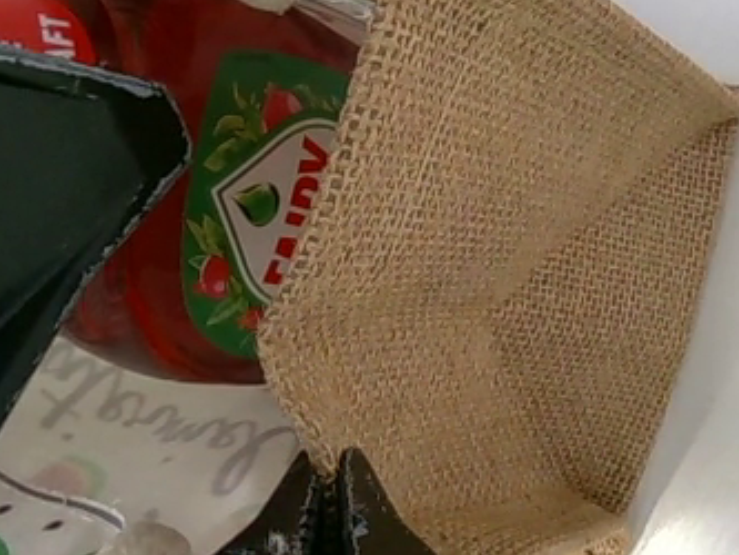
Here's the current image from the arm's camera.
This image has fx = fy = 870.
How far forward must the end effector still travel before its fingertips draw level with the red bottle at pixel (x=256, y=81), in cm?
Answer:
approx. 6.4 cm
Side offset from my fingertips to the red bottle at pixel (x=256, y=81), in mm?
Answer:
left by 14 mm
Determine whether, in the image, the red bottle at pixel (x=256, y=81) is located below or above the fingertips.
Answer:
above
